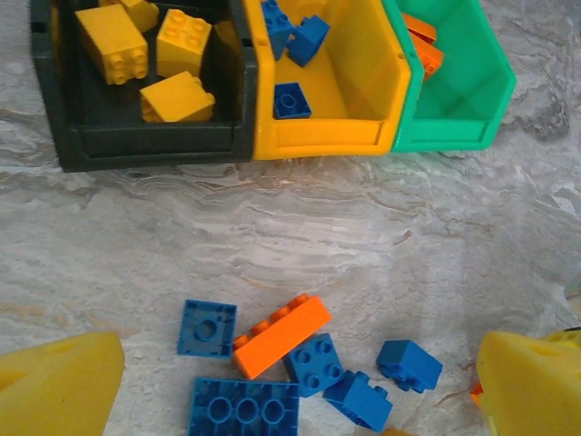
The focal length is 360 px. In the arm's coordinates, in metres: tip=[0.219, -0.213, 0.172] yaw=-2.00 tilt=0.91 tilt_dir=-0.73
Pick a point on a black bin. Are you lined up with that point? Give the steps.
Black bin: at (155, 150)
Spot straight below the gripper: (213, 362)
Gap right in the picture ≈ -0.053 m
Gap up in the picture ≈ 0.126 m
Picture right, in the arm's axes = (cos(yaw), sin(yaw)) = (cos(-2.00), sin(-2.00)) = (-0.416, -0.909)
Picture up, in the arm's axes = (-sin(yaw), cos(yaw)) = (0.909, -0.416)
Move = gap right * picture right + gap up * picture up = -0.053 * (-0.416, -0.909) + 0.126 * (0.909, -0.416) = (0.137, -0.004) m
Goal = tip + move = (0.219, -0.213) + (0.137, -0.004) = (0.356, -0.217) m
Distance to move = sqrt(0.137^2 + (-0.004)^2) = 0.137 m
Lined up (within 0.02 m)? 0.137 >= 0.02, so no
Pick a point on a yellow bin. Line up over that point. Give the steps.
Yellow bin: at (318, 136)
Spot straight below the gripper: (213, 362)
Gap right in the picture ≈ 0.057 m
Gap up in the picture ≈ 0.158 m
Picture right, in the arm's axes = (cos(yaw), sin(yaw)) = (cos(-2.00), sin(-2.00)) = (-0.416, -0.909)
Picture up, in the arm's axes = (-sin(yaw), cos(yaw)) = (0.909, -0.416)
Move = gap right * picture right + gap up * picture up = 0.057 * (-0.416, -0.909) + 0.158 * (0.909, -0.416) = (0.120, -0.118) m
Goal = tip + move = (0.219, -0.213) + (0.120, -0.118) = (0.339, -0.331) m
Distance to move = sqrt(0.120^2 + (-0.118)^2) = 0.168 m
Lined up to begin with (within 0.02 m)? 0.168 >= 0.02, so no
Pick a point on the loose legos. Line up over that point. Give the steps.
Loose legos: at (313, 363)
Spot straight below the gripper: (213, 362)
Gap right in the picture ≈ 0.061 m
Gap up in the picture ≈ 0.001 m
Picture right, in the arm's axes = (cos(yaw), sin(yaw)) = (cos(-2.00), sin(-2.00)) = (-0.416, -0.909)
Picture up, in the arm's axes = (-sin(yaw), cos(yaw)) = (0.909, -0.416)
Move = gap right * picture right + gap up * picture up = 0.061 * (-0.416, -0.909) + 0.001 * (0.909, -0.416) = (-0.024, -0.056) m
Goal = tip + move = (0.219, -0.213) + (-0.024, -0.056) = (0.195, -0.269) m
Distance to move = sqrt((-0.024)^2 + (-0.056)^2) = 0.061 m
Lined up to begin with (within 0.02 m)? 0.061 >= 0.02, so no
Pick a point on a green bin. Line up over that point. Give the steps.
Green bin: at (453, 95)
Spot straight below the gripper: (213, 362)
Gap right in the picture ≈ 0.219 m
Gap up in the picture ≈ 0.260 m
Picture right, in the arm's axes = (cos(yaw), sin(yaw)) = (cos(-2.00), sin(-2.00)) = (-0.416, -0.909)
Picture up, in the arm's axes = (-sin(yaw), cos(yaw)) = (0.909, -0.416)
Move = gap right * picture right + gap up * picture up = 0.219 * (-0.416, -0.909) + 0.260 * (0.909, -0.416) = (0.145, -0.307) m
Goal = tip + move = (0.219, -0.213) + (0.145, -0.307) = (0.364, -0.520) m
Distance to move = sqrt(0.145^2 + (-0.307)^2) = 0.340 m
Lined up to begin with (within 0.02 m)? 0.340 >= 0.02, so no
